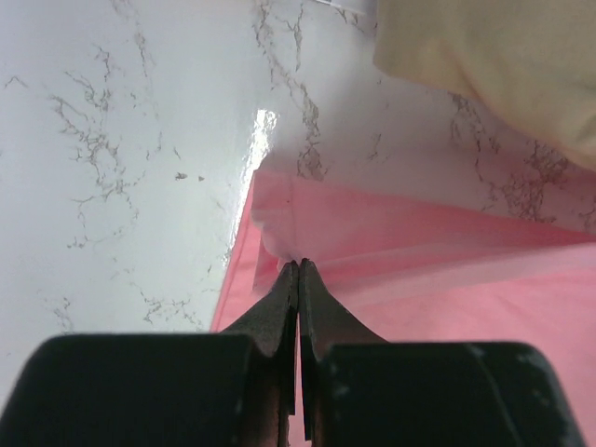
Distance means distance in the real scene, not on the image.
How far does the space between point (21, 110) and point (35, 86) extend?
0.021 m

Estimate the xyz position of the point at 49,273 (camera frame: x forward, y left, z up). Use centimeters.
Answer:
(29.8, 20.9, -4.0)

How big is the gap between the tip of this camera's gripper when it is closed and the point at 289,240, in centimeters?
8.8

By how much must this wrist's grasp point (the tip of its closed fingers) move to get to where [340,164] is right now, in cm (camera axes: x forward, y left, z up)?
(10.4, -2.7, 6.0)

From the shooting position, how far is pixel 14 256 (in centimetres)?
29.4

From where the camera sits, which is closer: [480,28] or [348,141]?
[480,28]

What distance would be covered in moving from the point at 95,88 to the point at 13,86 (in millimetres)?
57

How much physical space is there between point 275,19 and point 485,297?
0.264 meters

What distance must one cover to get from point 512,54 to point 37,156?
1.003 feet

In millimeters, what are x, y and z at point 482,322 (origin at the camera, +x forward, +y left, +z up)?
(311, -154, -84)

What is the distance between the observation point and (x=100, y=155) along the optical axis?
25.9 centimetres

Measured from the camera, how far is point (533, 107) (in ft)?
0.566

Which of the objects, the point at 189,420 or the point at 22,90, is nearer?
the point at 189,420

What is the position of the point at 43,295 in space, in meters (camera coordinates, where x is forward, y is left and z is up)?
(0.306, 0.221, -0.060)

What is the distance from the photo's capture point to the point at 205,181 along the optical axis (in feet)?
0.860

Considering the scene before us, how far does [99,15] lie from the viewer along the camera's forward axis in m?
0.227

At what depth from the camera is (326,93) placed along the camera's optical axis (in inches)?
9.32

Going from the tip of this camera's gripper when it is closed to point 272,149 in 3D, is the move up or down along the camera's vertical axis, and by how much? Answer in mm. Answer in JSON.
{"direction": "up", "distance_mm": 71}

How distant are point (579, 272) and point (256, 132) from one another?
26.7 cm

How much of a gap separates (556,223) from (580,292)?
0.069 metres

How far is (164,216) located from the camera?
274 millimetres

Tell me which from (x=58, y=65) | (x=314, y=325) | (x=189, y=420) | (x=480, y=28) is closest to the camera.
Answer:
(x=189, y=420)

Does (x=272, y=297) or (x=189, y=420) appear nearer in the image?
(x=189, y=420)

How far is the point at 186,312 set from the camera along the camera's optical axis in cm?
30.5

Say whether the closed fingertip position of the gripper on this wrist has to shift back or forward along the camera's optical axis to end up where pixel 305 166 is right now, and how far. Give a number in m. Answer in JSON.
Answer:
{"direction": "forward", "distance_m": 0.105}

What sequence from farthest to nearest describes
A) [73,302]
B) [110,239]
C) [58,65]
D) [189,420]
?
1. [73,302]
2. [110,239]
3. [58,65]
4. [189,420]

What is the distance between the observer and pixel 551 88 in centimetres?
16.8
